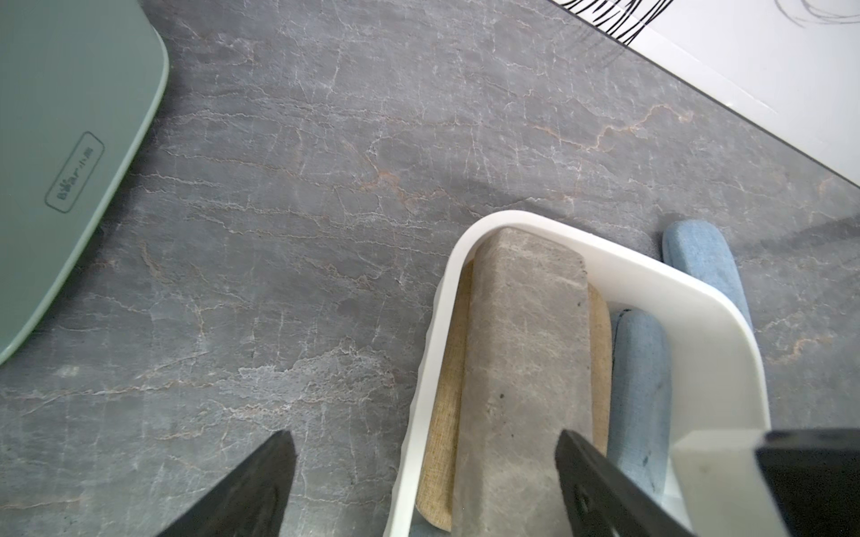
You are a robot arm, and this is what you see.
Query: Locate a tan case with one point. Answer N/A if you can't see it.
Result: (442, 419)
Query: Find the grey-brown case. Give the pixel, then the depth in millimeters. Answer N/A if you can't see it.
Result: (520, 372), 155 mm
